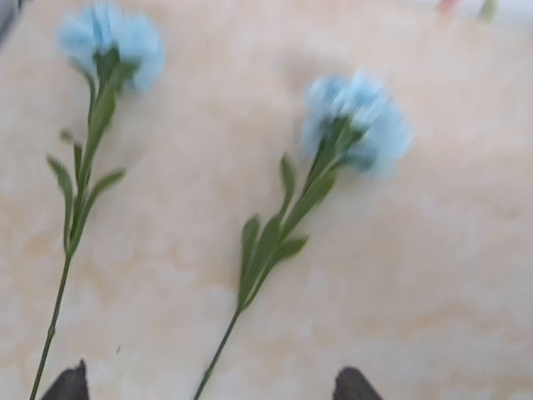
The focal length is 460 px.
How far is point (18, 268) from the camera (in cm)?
26.7
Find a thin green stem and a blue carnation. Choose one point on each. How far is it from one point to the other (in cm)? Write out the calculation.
Thin green stem: pixel (238, 310), depth ≈ 25.6 cm
Blue carnation: pixel (101, 29), depth ≈ 28.5 cm
Gap across the image ≈ 17.2 cm
Depth gap = 28.5 − 25.6 = 2.9 cm
Distance = √(gap across the image² + depth gap²) = √(17.2² + 2.9²) = 17.4 cm
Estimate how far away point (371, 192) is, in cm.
29.2
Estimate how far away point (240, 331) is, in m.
0.253
